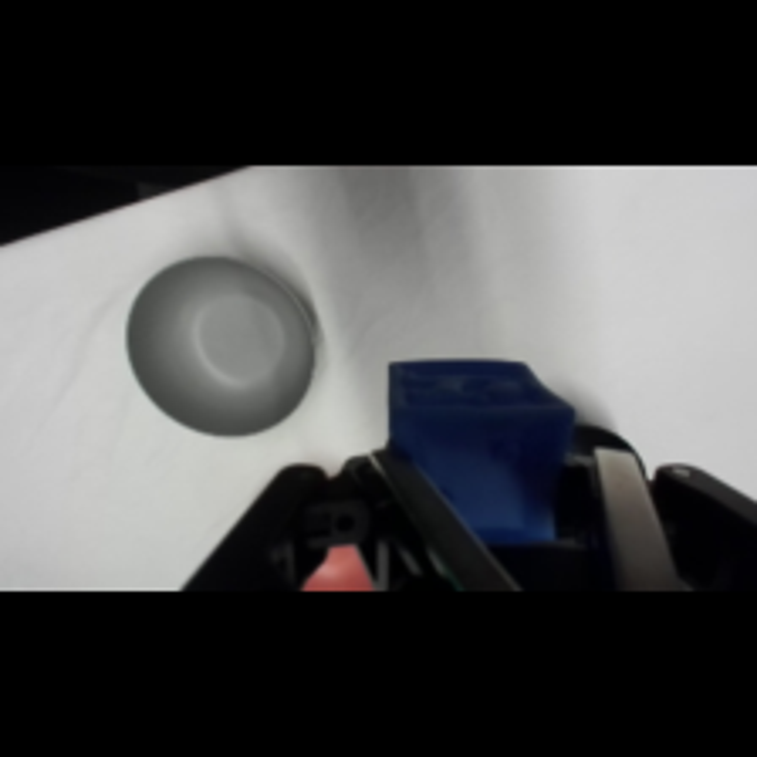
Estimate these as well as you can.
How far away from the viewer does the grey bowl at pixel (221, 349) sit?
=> The depth is 43.8 cm.
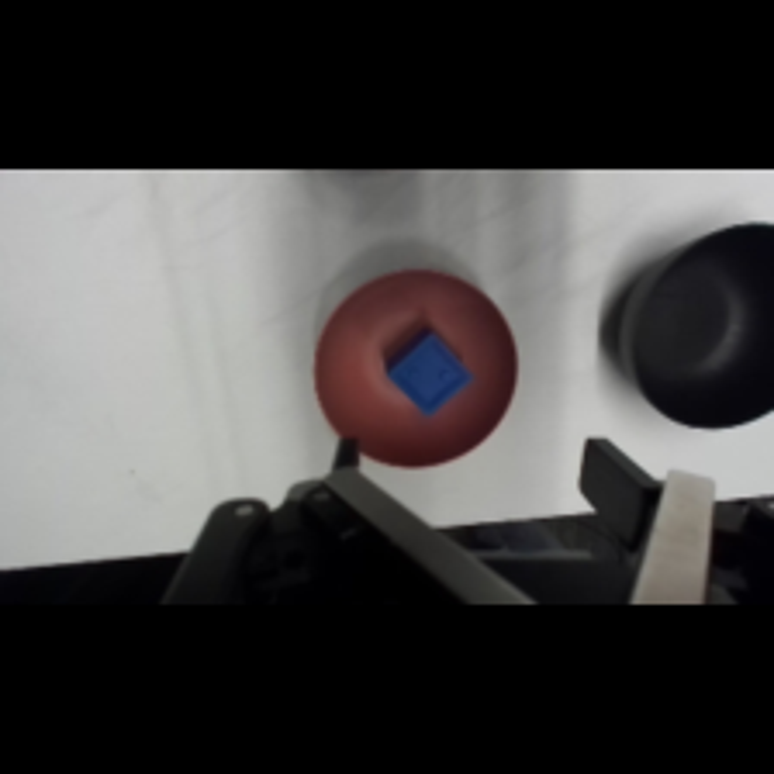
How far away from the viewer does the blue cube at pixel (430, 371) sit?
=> The depth is 38.0 cm.
